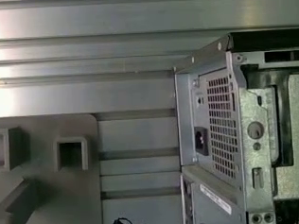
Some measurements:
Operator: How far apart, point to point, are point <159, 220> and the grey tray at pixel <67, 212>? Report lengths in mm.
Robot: 93 mm
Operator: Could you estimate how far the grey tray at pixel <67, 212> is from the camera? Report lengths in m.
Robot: 0.369 m
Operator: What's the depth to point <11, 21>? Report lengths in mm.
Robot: 365 mm
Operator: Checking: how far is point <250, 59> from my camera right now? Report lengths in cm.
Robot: 22.2 cm
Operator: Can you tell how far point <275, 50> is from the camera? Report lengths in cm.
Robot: 22.4 cm
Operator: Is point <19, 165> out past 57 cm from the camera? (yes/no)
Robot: No
